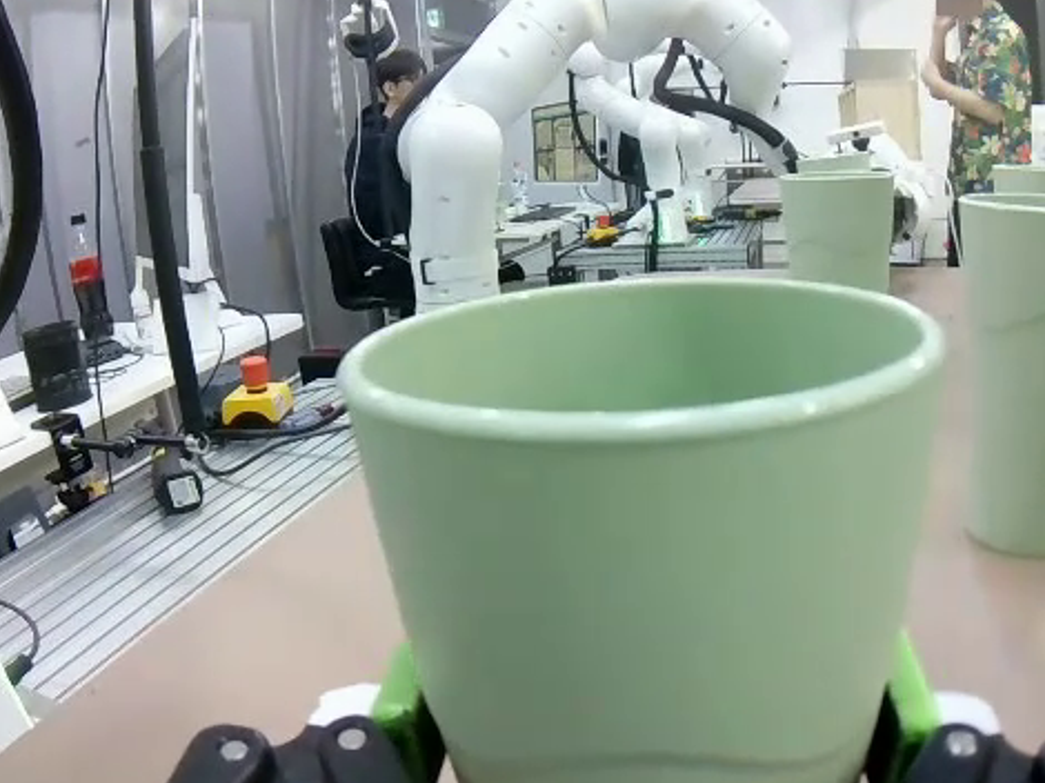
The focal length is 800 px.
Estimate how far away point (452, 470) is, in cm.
7.4
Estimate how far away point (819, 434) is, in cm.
7.0
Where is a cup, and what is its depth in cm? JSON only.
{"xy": [652, 534], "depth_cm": 7.0}
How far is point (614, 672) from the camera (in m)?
0.077
